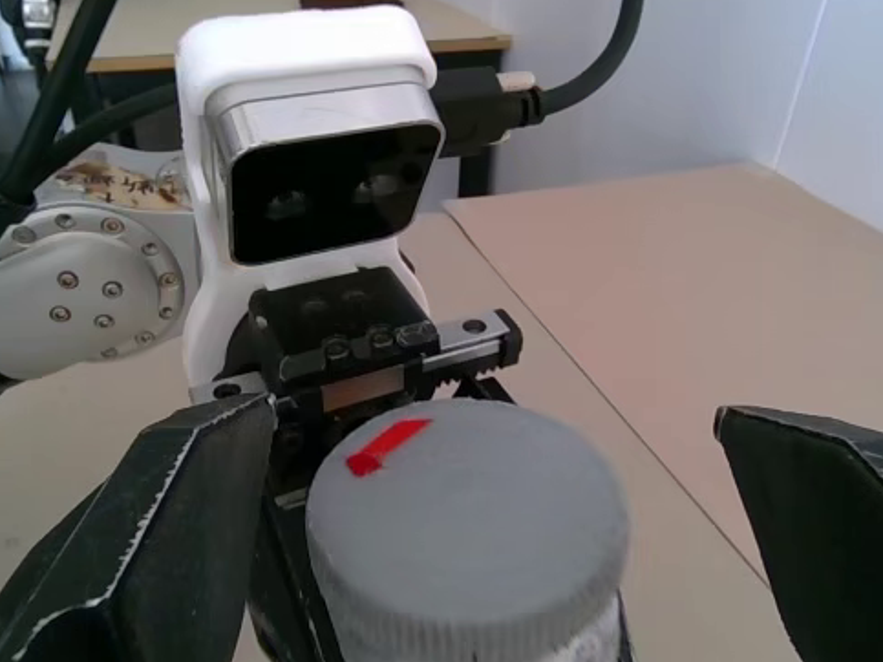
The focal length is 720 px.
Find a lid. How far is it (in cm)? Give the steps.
Pixel: (470, 533)
Endpoints: (308, 534), (627, 534)
Apparent span = 627 - 308 = 319 px
Actual span: about 4.7 cm
Distance = focal length * actual span / apparent span = 720 * 4.7 / 319 = 10.6 cm
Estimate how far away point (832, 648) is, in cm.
7.8
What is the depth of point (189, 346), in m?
0.182
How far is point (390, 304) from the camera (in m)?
0.174
